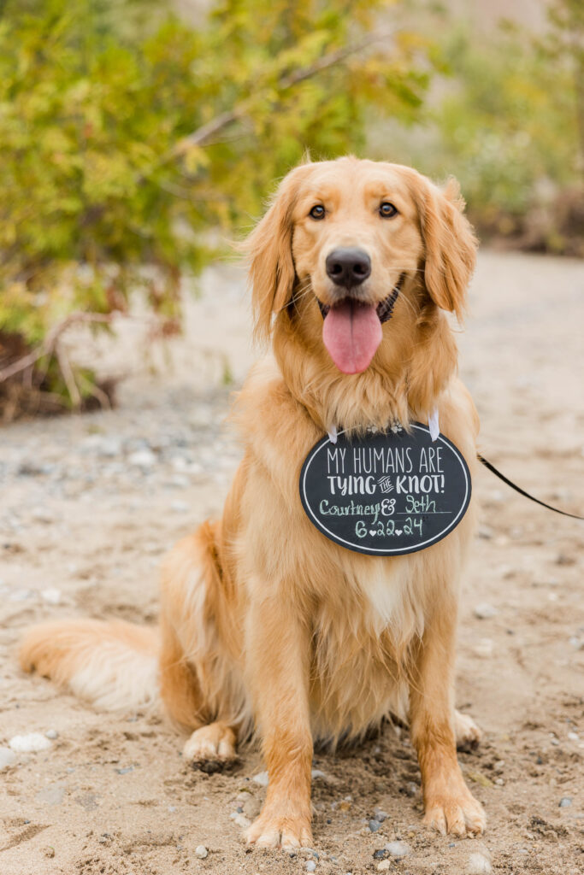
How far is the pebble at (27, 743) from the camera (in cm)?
270.3
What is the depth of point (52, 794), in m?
2.447
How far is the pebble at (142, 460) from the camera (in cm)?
552.7
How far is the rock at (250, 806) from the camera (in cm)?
248.0
